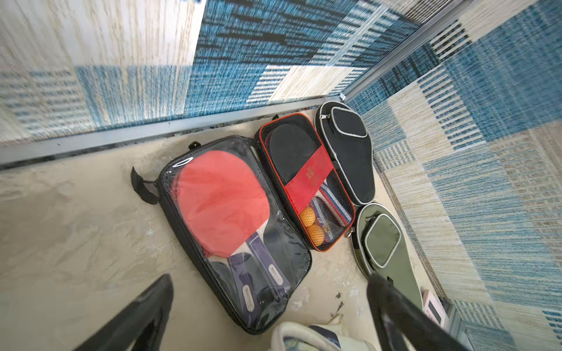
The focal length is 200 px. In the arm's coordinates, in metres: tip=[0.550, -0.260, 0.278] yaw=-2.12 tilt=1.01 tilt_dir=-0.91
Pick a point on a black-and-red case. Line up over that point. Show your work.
Black-and-red case: pixel (315, 199)
Going straight down, the gripper lands at: (191, 273)
Offset right in the image ≈ 0.212 m
Offset up in the image ≈ 0.127 m
Image right, in the arm's axes = (cos(yaw), sin(yaw)) = (cos(-2.12), sin(-2.12)) = (-0.522, -0.853)
Image up, in the arm's axes = (-sin(yaw), cos(yaw)) = (0.853, -0.522)
Move = offset right * image right + offset up * image up = 0.212 * (-0.522, -0.853) + 0.127 * (0.853, -0.522) = (-0.002, -0.247) m
Target = tip + move = (0.550, -0.260) + (-0.002, -0.247) = (0.548, -0.507) m
Distance to move = sqrt((-0.002)^2 + (-0.247)^2) = 0.247 m
Already lined up (within 0.02 m)? 0.247 >= 0.02, so no
